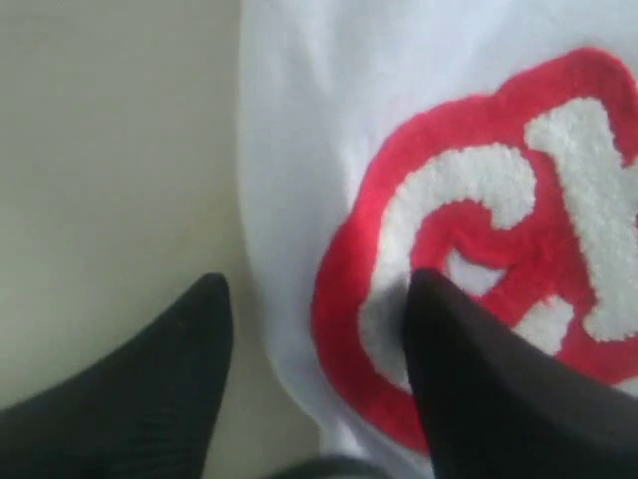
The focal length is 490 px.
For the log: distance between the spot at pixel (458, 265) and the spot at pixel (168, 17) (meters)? 0.099 m
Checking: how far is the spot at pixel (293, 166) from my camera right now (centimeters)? 12.8 cm
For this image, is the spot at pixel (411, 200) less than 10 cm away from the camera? no
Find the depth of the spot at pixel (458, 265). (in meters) 0.132 m
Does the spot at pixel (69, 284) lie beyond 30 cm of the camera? no
